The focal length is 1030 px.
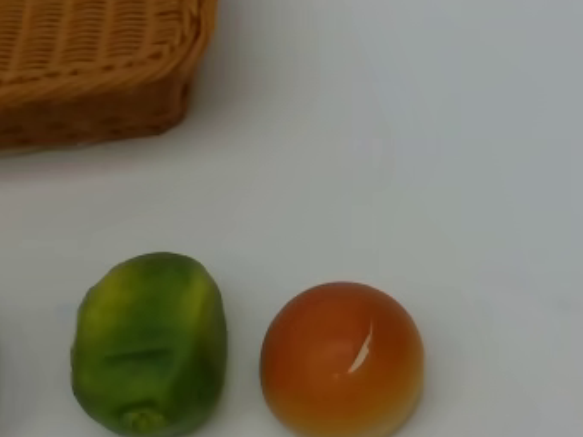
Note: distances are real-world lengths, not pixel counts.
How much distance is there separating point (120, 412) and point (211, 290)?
6.2 centimetres

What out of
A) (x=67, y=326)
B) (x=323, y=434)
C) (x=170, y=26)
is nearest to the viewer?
(x=323, y=434)

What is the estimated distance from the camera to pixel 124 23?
624 millimetres

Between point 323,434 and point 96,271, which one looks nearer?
point 323,434

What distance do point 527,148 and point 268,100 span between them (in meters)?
0.143

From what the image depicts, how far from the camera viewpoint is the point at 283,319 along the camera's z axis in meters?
0.404

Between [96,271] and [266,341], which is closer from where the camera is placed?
[266,341]

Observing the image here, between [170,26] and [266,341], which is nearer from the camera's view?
[266,341]

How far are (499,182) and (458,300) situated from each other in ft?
0.247

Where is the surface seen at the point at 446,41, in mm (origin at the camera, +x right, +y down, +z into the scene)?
(87, -99, 576)

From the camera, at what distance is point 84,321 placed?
1.332ft

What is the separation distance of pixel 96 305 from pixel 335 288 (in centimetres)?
9.3

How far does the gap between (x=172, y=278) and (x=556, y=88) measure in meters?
0.243

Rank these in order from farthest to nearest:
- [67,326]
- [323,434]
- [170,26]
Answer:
[170,26], [67,326], [323,434]

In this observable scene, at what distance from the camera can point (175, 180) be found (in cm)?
53.1

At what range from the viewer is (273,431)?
0.424 metres

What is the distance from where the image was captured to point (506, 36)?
1.878 ft

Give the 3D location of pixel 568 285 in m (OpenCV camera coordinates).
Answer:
(0.123, 0.030, 0.452)

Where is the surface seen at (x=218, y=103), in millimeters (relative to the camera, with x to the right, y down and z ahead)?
(-40, -63, 567)

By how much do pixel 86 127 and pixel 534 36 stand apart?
0.812ft

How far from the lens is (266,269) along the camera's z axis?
1.583 ft

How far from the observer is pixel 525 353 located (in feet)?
1.415

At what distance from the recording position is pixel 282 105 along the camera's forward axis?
55.9cm
